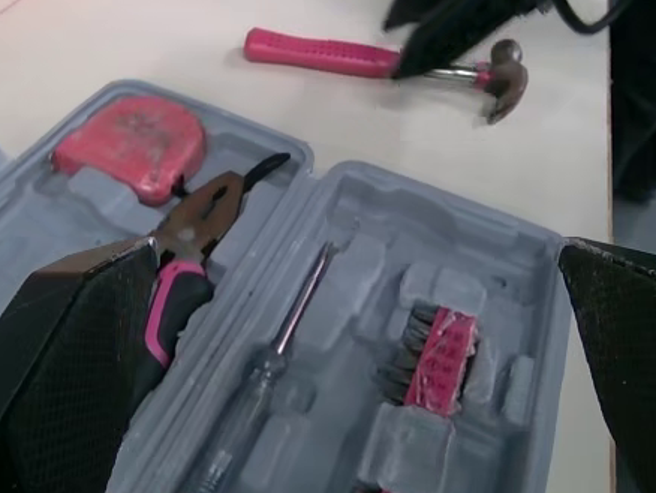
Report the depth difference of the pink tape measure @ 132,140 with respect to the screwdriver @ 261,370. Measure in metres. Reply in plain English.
0.056 metres farther.
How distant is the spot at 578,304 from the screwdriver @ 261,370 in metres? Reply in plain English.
Just about 0.143 metres.
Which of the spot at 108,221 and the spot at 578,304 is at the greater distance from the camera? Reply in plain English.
It's the spot at 108,221.
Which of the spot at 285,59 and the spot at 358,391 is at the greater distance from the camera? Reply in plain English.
I'd go with the spot at 285,59.
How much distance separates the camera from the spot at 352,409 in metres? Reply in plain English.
The depth is 0.220 metres.
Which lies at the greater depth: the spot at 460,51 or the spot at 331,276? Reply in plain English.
It would be the spot at 460,51.
